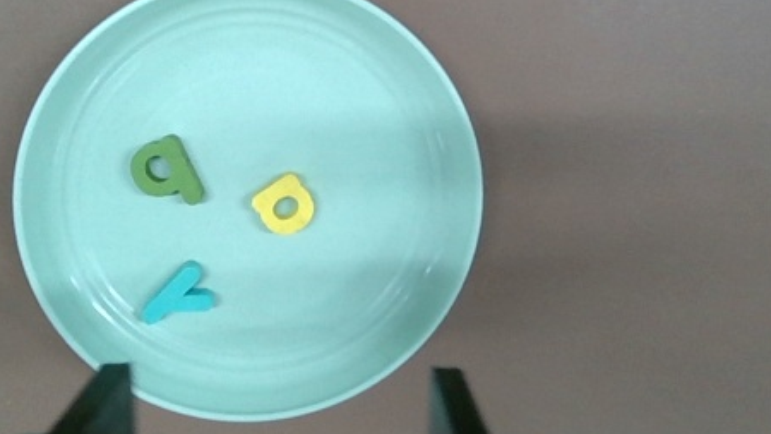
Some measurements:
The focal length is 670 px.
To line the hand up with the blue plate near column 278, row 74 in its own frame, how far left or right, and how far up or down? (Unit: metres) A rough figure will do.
It's 0.01 metres to the left and 0.08 metres up in the gripper's frame.
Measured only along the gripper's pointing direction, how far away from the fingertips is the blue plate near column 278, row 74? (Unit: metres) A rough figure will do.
It's 0.14 metres.
